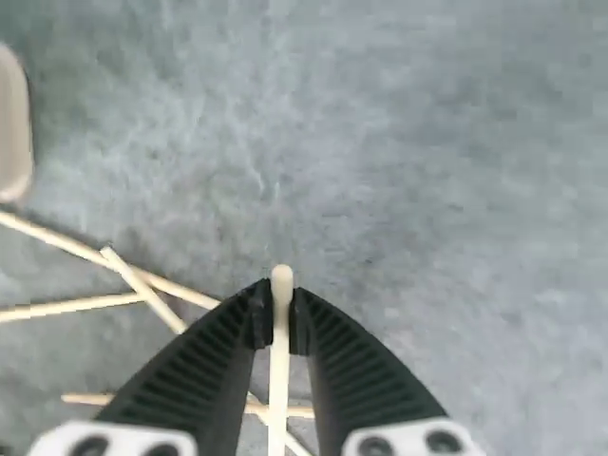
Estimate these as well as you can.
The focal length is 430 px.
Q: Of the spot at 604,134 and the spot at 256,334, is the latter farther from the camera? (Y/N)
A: N.
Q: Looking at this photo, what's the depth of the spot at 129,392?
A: 8.3 centimetres.
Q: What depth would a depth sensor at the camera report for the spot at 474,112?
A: 20.4 centimetres.
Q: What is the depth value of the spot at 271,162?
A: 20.9 centimetres.
